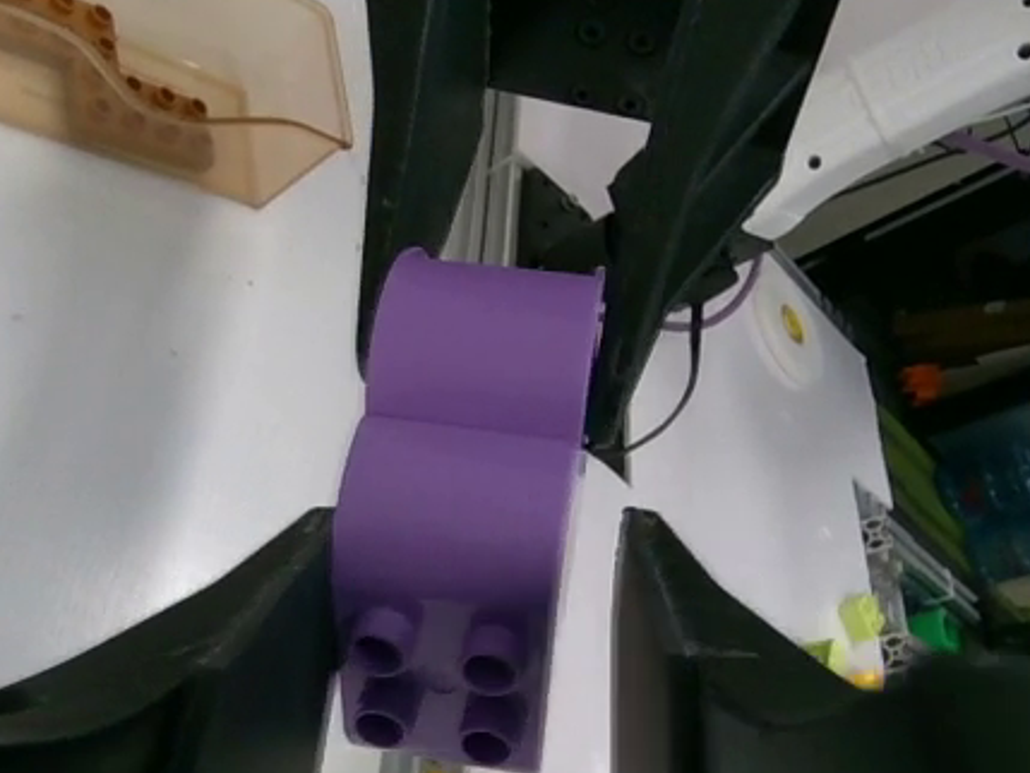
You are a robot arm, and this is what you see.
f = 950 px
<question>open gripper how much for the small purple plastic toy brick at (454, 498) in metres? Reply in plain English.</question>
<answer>It's about 0.031 meters across.</answer>
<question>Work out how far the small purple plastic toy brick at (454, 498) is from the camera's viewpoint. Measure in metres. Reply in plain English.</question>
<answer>I'd say 0.127 meters.</answer>
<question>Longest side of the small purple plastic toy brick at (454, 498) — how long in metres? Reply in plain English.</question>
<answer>around 0.073 meters</answer>
